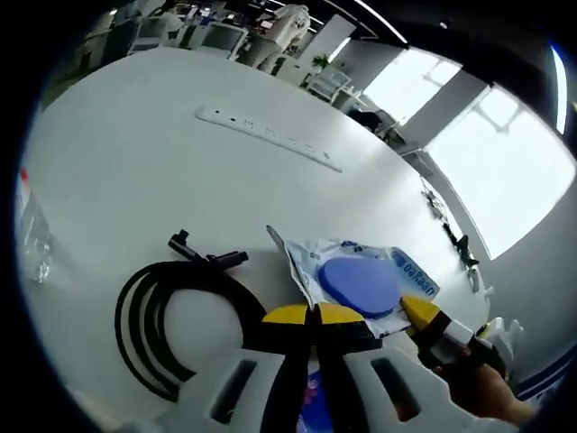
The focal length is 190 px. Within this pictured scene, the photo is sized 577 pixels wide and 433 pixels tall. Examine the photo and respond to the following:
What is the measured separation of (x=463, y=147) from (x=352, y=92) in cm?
208.1

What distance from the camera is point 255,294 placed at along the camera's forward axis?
0.147 m

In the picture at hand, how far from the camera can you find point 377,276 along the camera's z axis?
0.201m

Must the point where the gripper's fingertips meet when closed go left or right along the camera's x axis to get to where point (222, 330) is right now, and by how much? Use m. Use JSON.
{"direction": "left", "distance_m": 0.060}

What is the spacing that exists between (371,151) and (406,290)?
1.893 feet

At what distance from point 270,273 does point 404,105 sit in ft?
11.907

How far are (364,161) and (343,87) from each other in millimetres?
2935

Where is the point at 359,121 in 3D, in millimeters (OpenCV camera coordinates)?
(671, -1311, 2176)

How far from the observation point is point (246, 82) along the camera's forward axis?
0.426m

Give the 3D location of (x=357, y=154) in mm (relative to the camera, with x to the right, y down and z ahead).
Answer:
(143, -193, 511)

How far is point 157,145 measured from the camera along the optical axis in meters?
0.162

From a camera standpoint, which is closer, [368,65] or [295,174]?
[295,174]

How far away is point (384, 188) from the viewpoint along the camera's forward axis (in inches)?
18.78

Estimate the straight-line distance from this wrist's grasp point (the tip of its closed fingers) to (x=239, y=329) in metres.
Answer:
0.057

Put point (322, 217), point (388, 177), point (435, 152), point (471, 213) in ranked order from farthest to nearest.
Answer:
point (435, 152) → point (471, 213) → point (388, 177) → point (322, 217)

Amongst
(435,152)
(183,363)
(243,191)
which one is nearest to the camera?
(183,363)

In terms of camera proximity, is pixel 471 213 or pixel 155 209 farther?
pixel 471 213

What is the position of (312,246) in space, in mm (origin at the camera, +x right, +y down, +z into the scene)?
(5, 24, 186)

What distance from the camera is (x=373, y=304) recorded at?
6.64 inches

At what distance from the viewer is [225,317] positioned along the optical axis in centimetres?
12.1

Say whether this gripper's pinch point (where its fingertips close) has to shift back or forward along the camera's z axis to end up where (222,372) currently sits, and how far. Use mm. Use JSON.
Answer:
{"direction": "back", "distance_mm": 77}

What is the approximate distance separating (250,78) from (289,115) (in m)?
0.258

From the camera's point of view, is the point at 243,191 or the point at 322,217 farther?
the point at 322,217

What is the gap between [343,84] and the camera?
2.383 m

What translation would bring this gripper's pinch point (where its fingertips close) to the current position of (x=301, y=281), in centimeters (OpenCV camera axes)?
(-0.1, -1.0, 0.1)

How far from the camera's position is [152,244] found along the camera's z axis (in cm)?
11.6

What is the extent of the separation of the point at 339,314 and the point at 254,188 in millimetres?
170
